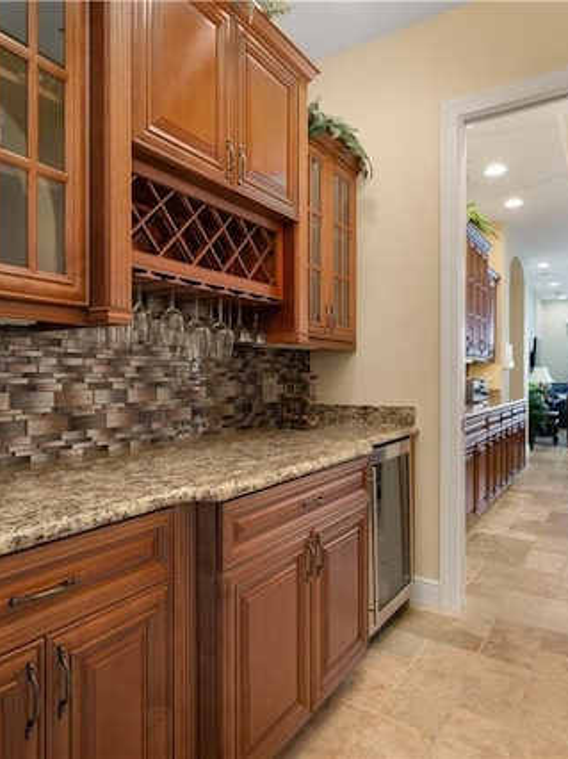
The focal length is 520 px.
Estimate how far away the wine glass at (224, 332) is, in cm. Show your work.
Edges: (221, 298), (221, 359)
Actual span: about 24.7 cm
Apparent span = 359 - 298 = 61 px
Depth = focal length * actual span / apparent span = 520 * 24.7 / 61 = 210.6 cm
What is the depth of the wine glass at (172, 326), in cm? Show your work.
Edges: (174, 293), (174, 353)
Actual span: about 22.1 cm
Apparent span = 353 - 293 = 60 px
Depth = focal length * actual span / apparent span = 520 * 22.1 / 60 = 191.5 cm
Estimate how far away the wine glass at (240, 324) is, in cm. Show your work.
Edges: (241, 303), (243, 343)
Actual span: about 17.5 cm
Apparent span = sqrt((243 - 241)^2 + (343 - 303)^2) = 40 px
Depth = focal length * actual span / apparent span = 520 * 17.5 / 40 = 227.5 cm
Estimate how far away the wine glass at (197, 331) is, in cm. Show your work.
Edges: (198, 298), (194, 358)
Actual span: about 23.6 cm
Apparent span = sqrt((198 - 194)^2 + (358 - 298)^2) = 60 px
Depth = focal length * actual span / apparent span = 520 * 23.6 / 60 = 204.5 cm
